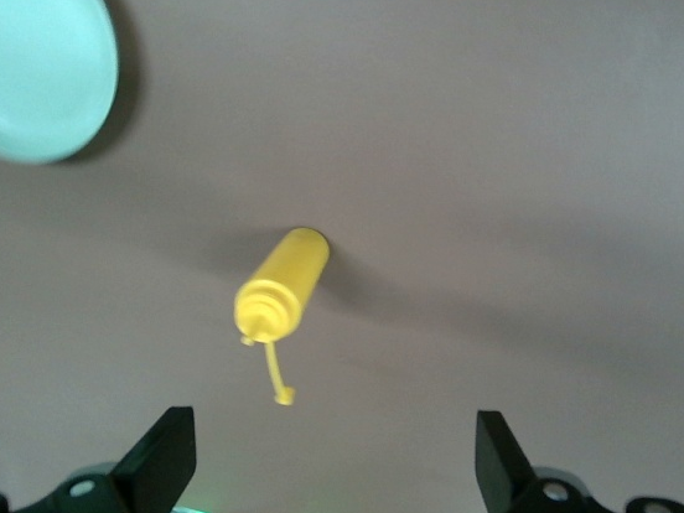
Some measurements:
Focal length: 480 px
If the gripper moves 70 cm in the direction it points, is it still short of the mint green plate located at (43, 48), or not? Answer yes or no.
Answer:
no
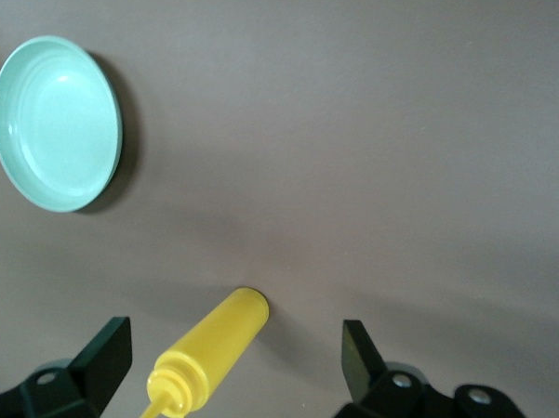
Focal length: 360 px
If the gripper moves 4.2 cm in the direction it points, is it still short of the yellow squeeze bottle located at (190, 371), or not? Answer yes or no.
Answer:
yes
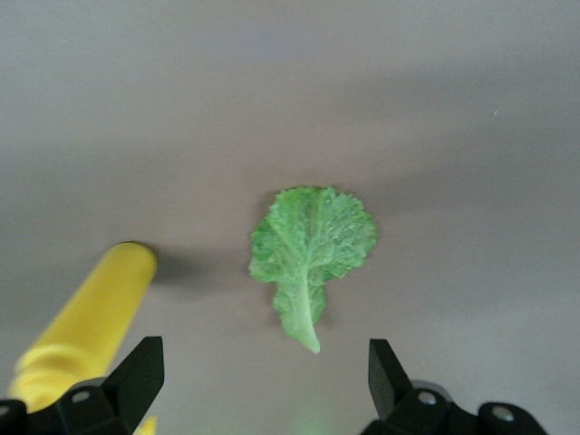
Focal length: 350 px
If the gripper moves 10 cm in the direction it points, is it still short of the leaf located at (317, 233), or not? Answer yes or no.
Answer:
yes
